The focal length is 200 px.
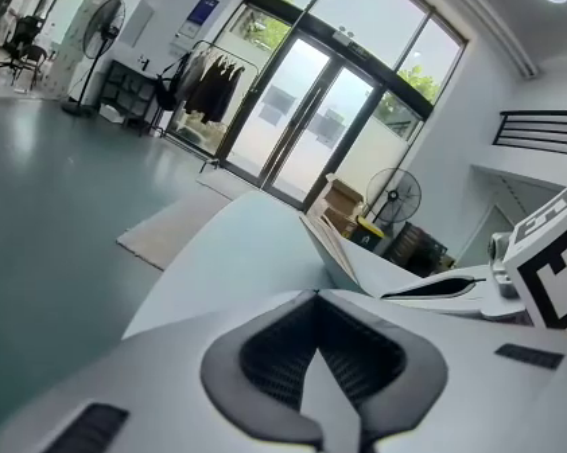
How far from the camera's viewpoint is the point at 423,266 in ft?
8.33

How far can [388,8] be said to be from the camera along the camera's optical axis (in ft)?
6.03

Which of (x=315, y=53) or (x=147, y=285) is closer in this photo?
(x=147, y=285)

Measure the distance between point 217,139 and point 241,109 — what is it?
617mm

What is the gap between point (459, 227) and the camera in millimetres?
3057

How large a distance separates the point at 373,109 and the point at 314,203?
1742mm

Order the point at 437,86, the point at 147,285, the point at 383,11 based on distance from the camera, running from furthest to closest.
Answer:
1. the point at 437,86
2. the point at 383,11
3. the point at 147,285

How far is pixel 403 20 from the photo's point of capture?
74.77 inches

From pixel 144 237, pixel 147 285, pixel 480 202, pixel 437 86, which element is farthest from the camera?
pixel 480 202

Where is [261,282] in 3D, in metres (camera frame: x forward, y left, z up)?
(0.275, 0.029, -0.076)

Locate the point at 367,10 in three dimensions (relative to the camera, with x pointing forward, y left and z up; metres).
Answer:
(1.899, -1.188, 3.336)

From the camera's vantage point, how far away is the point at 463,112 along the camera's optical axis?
87.33 inches

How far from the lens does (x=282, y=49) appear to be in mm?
2259

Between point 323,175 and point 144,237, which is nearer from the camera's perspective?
point 144,237

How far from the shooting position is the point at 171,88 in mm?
2122

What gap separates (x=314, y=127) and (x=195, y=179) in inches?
71.42

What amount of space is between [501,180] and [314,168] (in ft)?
12.72

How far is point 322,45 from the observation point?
2.20 meters

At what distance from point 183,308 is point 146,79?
323.7 centimetres

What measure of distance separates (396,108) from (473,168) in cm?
184.9

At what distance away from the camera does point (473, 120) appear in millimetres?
2249

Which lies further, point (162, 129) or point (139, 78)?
point (162, 129)

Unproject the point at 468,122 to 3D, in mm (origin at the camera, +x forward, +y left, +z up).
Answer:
(2283, -3075, 1658)
